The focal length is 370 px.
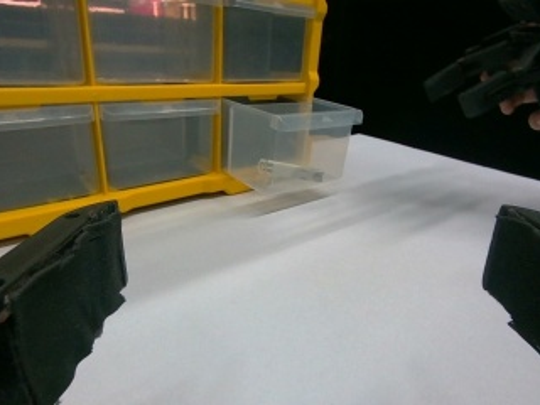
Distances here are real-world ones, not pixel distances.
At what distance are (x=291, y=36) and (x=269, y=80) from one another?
0.054 metres

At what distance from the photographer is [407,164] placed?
1.905 feet

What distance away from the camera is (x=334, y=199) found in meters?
0.423

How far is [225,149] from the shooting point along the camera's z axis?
384 mm

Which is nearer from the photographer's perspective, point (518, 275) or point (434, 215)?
point (518, 275)

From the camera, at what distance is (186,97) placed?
0.344 meters

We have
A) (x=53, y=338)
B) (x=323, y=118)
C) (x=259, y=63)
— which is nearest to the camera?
(x=53, y=338)

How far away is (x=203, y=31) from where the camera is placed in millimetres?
337

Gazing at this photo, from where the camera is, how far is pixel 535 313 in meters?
0.078

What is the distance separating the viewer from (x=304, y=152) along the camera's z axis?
36.3 cm

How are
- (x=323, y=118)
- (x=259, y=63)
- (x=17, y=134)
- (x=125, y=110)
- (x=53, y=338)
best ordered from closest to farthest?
(x=53, y=338)
(x=17, y=134)
(x=125, y=110)
(x=323, y=118)
(x=259, y=63)

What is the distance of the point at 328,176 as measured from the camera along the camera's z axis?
1.339ft

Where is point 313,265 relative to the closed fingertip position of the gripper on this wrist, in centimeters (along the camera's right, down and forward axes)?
(2.4, 4.4, 18.1)

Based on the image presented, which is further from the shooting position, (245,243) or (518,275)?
(245,243)

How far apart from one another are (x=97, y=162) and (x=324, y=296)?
22.4 centimetres

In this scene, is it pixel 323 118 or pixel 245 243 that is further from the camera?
pixel 323 118

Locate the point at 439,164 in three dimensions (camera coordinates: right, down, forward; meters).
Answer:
(0.277, -0.062, 0.595)

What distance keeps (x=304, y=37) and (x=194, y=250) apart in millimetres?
274

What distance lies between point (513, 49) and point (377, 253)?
240 millimetres

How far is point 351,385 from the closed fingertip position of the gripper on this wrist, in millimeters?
124

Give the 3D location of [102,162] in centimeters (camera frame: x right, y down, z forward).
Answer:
(-14.7, -3.5, 31.8)

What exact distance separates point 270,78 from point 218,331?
0.289m

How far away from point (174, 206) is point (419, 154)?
0.452 metres

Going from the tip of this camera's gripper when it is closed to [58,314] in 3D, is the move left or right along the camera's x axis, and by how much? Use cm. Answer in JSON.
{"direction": "left", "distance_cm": 4.9}

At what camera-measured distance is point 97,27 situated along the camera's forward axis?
28.1cm

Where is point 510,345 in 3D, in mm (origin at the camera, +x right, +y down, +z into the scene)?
(150, 89, 227)

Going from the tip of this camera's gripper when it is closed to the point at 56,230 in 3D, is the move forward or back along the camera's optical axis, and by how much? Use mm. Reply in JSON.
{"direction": "back", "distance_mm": 37}
